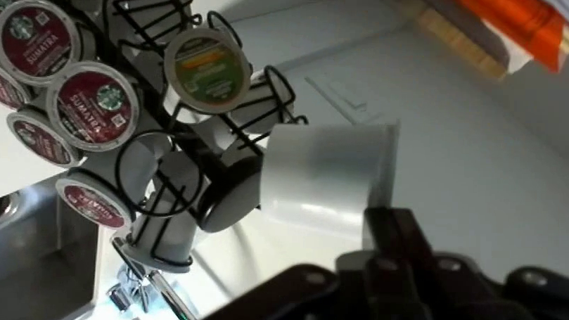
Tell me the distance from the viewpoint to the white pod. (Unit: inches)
6.9
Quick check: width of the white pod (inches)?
1.8
